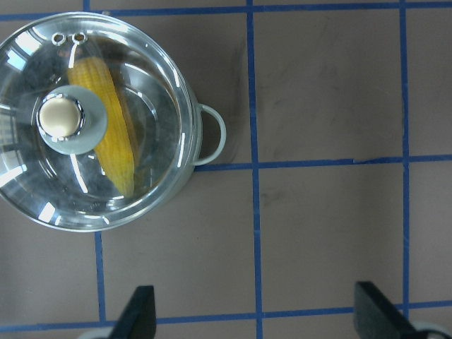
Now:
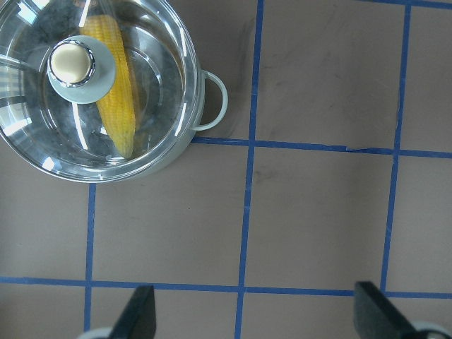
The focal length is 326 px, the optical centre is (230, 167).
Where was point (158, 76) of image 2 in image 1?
[153, 111]
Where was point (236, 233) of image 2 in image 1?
[248, 259]
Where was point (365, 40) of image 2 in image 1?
[361, 48]
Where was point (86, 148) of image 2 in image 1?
[87, 192]
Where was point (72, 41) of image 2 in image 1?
[59, 94]
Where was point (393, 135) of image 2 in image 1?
[401, 143]
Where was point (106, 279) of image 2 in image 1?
hidden
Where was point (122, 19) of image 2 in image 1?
[110, 58]
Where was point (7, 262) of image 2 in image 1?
[20, 310]
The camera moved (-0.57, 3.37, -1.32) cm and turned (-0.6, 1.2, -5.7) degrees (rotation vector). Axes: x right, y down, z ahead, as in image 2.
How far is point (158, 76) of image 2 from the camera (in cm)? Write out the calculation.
Same point in image 1: (153, 111)
Lens distortion: small
Corrected for the turn = (153, 111) rotated by (0.6, -1.2, 5.7) degrees = (152, 99)
Shift in y = 99 - 76 = 23 px
Pixels from centre = 99 - 167 = -68 px
Depth = (focal length * move down - pixels from centre * move ahead) / shift = (326 * 3.37 - (-68) * (-1.32)) / 23 = (1098.62 - 89.76) / 23 = 1008.86 / 23 = 43.9 cm
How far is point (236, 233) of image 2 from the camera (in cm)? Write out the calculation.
Same point in image 1: (248, 259)
Lens distortion: small
Corrected for the turn = (248, 259) rotated by (0.6, -1.2, 5.7) degrees = (232, 256)
Shift in y = 256 - 233 = 23 px
Pixels from centre = 256 - 167 = 89 px
Depth = (focal length * move down - pixels from centre * move ahead) / shift = (326 * 3.37 - 89 * (-1.32)) / 23 = (1098.62 - (-117.48)) / 23 = 1216.1 / 23 = 52.9 cm
